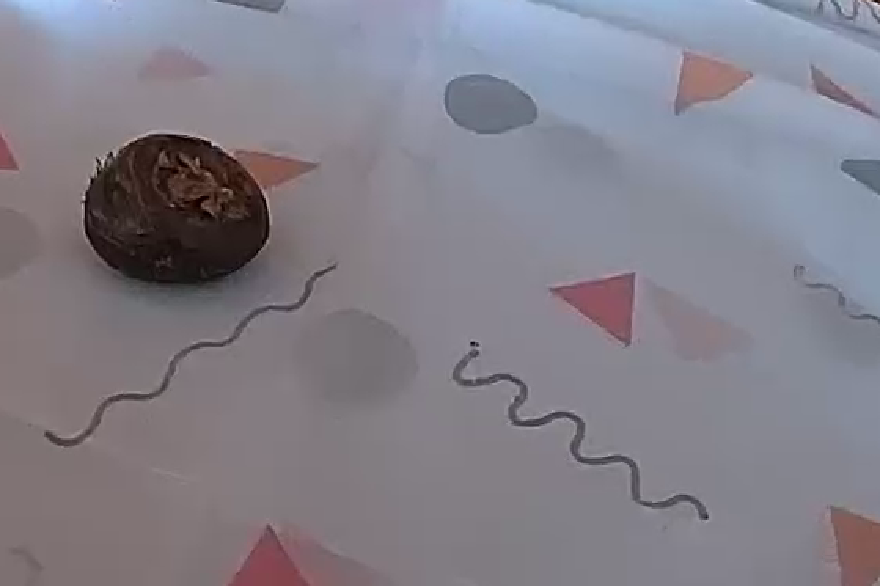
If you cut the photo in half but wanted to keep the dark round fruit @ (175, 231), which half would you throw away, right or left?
right

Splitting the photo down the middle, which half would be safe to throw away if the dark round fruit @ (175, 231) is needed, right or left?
right

